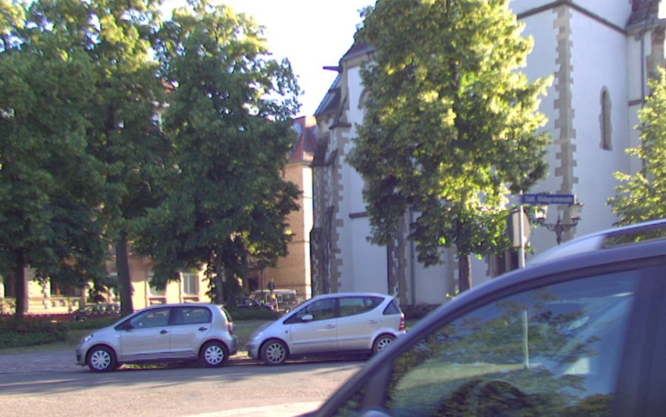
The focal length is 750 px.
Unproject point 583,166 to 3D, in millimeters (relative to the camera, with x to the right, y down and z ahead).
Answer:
(10092, -1617, 30004)

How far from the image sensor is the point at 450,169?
923 inches

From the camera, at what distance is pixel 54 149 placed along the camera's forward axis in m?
25.6

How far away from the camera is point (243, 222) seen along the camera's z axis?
21194 mm

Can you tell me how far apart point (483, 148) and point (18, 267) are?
1579cm

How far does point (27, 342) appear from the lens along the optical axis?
2419 centimetres

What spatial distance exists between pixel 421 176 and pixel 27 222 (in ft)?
42.2

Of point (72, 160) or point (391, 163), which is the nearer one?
point (391, 163)

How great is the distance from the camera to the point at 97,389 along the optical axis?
13.6 m

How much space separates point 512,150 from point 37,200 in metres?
14.8

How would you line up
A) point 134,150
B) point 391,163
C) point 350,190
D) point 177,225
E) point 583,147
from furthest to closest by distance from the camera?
point 134,150
point 350,190
point 583,147
point 391,163
point 177,225

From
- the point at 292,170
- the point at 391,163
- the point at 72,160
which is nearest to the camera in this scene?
the point at 391,163

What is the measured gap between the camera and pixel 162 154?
43055 mm

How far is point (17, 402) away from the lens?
12.1m

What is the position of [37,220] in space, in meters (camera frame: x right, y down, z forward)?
(-9.28, 0.42, 24.72)

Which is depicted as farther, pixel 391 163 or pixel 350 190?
pixel 350 190

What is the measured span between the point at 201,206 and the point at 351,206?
15722mm

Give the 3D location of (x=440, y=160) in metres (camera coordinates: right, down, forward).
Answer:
(3.26, -1.41, 22.81)

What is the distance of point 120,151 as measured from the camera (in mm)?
39878

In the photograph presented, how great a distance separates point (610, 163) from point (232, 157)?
55.5 ft

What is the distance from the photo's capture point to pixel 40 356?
2159 centimetres

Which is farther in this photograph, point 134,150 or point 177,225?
point 134,150

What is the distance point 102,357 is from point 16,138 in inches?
472
